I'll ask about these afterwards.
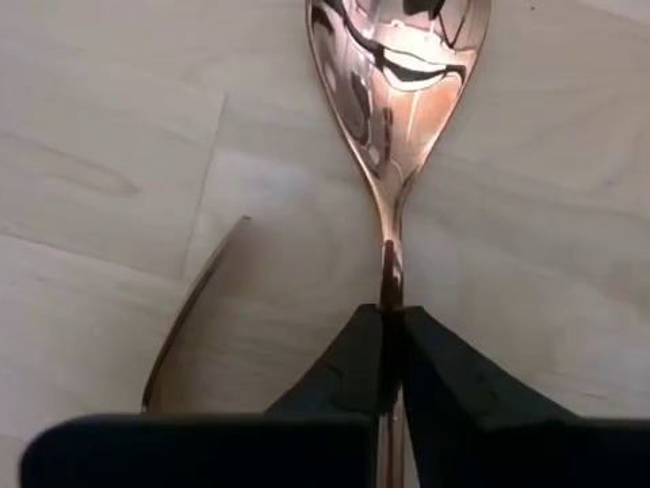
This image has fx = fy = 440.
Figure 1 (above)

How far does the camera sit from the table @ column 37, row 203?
about 0.092 meters
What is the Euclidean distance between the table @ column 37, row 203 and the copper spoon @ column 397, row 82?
about 0.078 meters
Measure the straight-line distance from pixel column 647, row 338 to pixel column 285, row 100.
about 0.097 meters
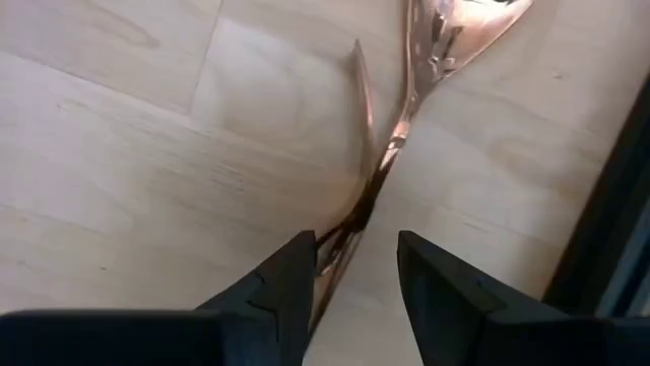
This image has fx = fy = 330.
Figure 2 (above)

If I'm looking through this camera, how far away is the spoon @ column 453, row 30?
about 0.108 meters
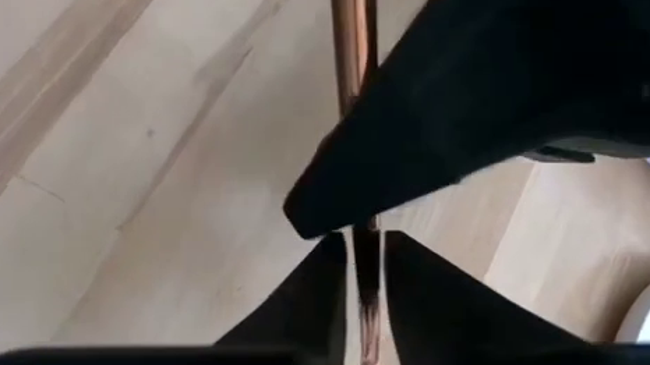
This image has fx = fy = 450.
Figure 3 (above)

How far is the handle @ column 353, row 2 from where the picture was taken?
about 0.086 meters
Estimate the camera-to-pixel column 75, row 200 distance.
about 0.179 meters
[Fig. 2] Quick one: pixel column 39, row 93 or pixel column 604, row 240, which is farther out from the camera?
pixel column 604, row 240
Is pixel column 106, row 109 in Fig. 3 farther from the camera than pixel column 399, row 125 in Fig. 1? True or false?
true
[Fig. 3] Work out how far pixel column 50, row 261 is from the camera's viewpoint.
about 0.175 meters
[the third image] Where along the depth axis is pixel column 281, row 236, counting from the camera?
about 0.217 meters
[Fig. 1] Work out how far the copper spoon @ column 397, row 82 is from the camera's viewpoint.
about 0.091 meters
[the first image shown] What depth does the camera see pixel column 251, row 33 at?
about 0.090 meters
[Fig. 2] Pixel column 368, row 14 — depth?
about 0.104 meters
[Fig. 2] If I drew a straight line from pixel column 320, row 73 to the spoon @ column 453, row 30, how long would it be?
about 0.047 meters
